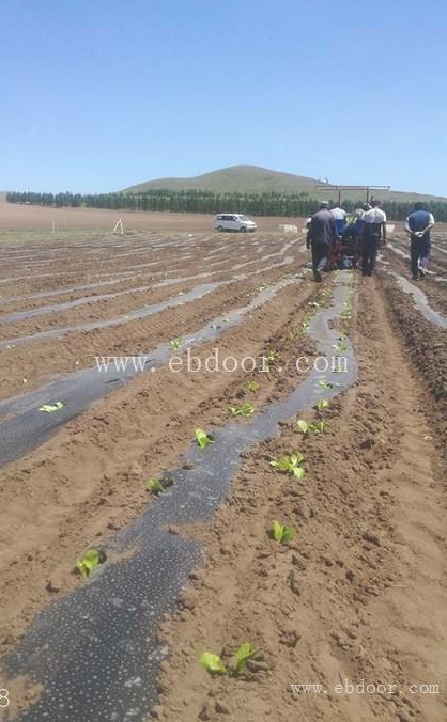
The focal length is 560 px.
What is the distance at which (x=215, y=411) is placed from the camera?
18.6 feet

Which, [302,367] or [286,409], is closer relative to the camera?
[286,409]

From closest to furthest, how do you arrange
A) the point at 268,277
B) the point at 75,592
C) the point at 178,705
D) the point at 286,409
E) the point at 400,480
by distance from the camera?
the point at 178,705 → the point at 75,592 → the point at 400,480 → the point at 286,409 → the point at 268,277

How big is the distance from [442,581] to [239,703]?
4.87ft

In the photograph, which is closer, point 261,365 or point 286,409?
point 286,409

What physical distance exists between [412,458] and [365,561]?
155cm

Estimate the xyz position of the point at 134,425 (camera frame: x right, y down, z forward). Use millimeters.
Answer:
(-853, 617, 5335)

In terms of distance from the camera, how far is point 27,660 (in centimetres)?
254

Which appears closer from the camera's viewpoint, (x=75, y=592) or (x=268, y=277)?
(x=75, y=592)

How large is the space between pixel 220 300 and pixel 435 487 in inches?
335

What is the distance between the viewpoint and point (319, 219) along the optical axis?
45.1 ft

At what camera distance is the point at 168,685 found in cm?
240

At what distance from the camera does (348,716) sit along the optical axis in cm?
229

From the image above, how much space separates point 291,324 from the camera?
32.0 feet

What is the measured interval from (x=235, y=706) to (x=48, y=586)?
1257 millimetres

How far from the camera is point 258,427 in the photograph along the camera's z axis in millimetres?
5258

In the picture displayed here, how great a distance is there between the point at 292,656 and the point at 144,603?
82 centimetres

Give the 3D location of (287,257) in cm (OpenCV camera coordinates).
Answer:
(264, -428, 2321)

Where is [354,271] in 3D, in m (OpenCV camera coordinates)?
(3.94, -2.69, 16.84)

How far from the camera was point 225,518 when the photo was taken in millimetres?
3719

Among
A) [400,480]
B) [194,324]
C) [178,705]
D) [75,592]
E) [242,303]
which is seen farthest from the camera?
[242,303]

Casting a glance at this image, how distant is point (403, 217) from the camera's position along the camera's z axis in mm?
76403

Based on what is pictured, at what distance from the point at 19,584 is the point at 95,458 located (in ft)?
5.34
